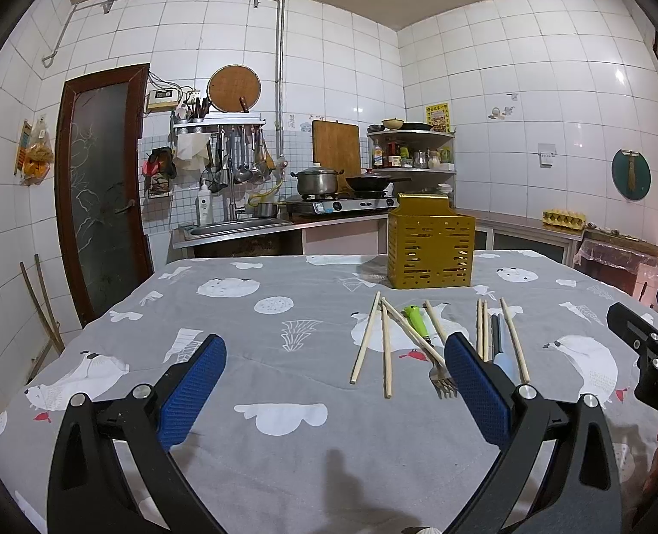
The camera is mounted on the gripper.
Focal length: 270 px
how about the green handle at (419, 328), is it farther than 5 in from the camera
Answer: Yes.
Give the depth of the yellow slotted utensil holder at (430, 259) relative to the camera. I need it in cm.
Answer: 44.2 cm.
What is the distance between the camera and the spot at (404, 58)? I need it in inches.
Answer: 79.7 in.
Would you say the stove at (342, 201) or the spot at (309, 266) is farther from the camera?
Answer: The stove at (342, 201).
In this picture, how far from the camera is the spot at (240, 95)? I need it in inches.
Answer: 55.7 in.
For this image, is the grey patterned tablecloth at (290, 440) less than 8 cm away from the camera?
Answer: No.
